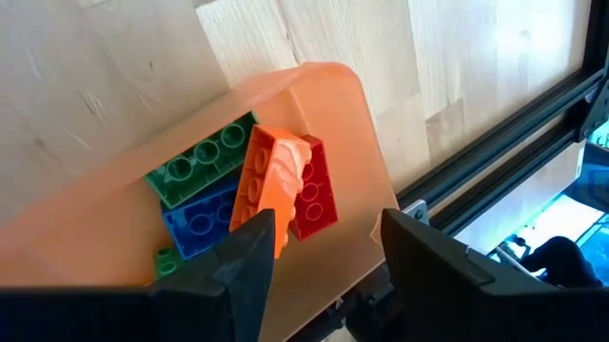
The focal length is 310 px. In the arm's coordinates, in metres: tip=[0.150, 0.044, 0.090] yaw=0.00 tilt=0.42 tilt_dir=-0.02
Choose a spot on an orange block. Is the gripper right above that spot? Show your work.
Orange block: at (278, 156)
Going straight down, the gripper lands at: (285, 176)
Error right in the image ≈ -0.003 m
Error up in the image ≈ 0.010 m
Image right, in the arm's axes = (cos(yaw), sin(yaw)) = (cos(0.00), sin(0.00)) = (1.000, 0.000)
Image up, in the arm's axes = (-sin(yaw), cos(yaw)) = (0.000, 1.000)
Move = error right · image right + error up · image up = -0.003 · (1.000, 0.000) + 0.010 · (0.000, 1.000) = (-0.003, 0.010) m
New position = tip + move = (0.150, 0.044) + (-0.003, 0.010) = (0.147, 0.054) m
Distance to move = √((-0.003)² + 0.010²) = 0.010 m
Lined up (within 0.02 m)? 0.010 < 0.02, so yes
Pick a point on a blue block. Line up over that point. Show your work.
Blue block: at (197, 221)
Going straight down, the gripper lands at: (285, 176)
Error right in the image ≈ -0.042 m
Error up in the image ≈ -0.032 m
Image right, in the arm's axes = (cos(yaw), sin(yaw)) = (cos(0.00), sin(0.00)) = (1.000, 0.000)
Image up, in the arm's axes = (-sin(yaw), cos(yaw)) = (0.000, 1.000)
Move = error right · image right + error up · image up = -0.042 · (1.000, 0.000) + (-0.032) · (0.000, 1.000) = (-0.042, -0.032) m
New position = tip + move = (0.150, 0.044) + (-0.042, -0.032) = (0.108, 0.012) m
Distance to move = √((-0.042)² + (-0.032)²) = 0.053 m
Lined up before the move (within 0.02 m)? 0.053 ≥ 0.02, so no
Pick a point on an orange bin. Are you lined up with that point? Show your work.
Orange bin: at (83, 240)
Going straight down, the gripper lands at: (285, 176)
Error right in the image ≈ -0.101 m
Error up in the image ≈ -0.040 m
Image right, in the arm's axes = (cos(yaw), sin(yaw)) = (cos(0.00), sin(0.00)) = (1.000, 0.000)
Image up, in the arm's axes = (-sin(yaw), cos(yaw)) = (0.000, 1.000)
Move = error right · image right + error up · image up = -0.101 · (1.000, 0.000) + (-0.040) · (0.000, 1.000) = (-0.101, -0.040) m
New position = tip + move = (0.150, 0.044) + (-0.101, -0.040) = (0.049, 0.004) m
Distance to move = √((-0.101)² + (-0.040)²) = 0.109 m
Lined up (within 0.02 m)? 0.109 ≥ 0.02, so no
